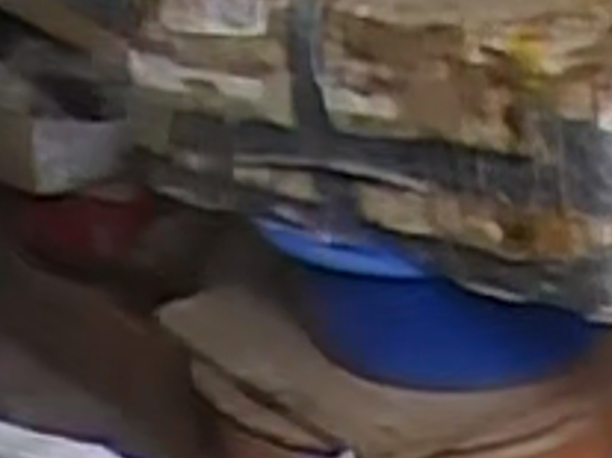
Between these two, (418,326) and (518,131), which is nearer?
(518,131)

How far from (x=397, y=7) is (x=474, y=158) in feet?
0.527

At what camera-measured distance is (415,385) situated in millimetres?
1643

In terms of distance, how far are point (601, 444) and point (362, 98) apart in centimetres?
45.3

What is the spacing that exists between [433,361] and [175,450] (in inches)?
43.00

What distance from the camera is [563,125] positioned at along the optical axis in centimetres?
129.3

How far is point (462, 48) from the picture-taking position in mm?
1350

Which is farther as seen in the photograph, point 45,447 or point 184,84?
point 184,84

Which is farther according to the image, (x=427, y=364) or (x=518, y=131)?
(x=427, y=364)

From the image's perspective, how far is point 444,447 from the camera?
1566 mm

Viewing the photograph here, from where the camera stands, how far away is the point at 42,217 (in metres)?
2.411

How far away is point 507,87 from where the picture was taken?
51.88 inches

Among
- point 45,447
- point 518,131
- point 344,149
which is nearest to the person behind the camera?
point 45,447

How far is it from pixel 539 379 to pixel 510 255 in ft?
0.921

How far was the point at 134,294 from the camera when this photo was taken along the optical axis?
7.897 feet

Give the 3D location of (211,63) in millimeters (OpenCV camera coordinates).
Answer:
(-89, -155, 1555)

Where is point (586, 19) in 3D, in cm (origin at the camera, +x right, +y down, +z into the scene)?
(22.0, -16.5, 133.3)

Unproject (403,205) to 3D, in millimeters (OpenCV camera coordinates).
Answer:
(84, -20, 1456)

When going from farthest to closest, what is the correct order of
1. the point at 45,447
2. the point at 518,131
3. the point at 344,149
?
the point at 344,149 → the point at 518,131 → the point at 45,447

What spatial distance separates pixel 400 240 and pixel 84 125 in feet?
3.440

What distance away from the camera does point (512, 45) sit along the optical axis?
4.254ft

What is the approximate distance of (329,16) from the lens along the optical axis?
148.3cm

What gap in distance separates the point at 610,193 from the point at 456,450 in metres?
0.388
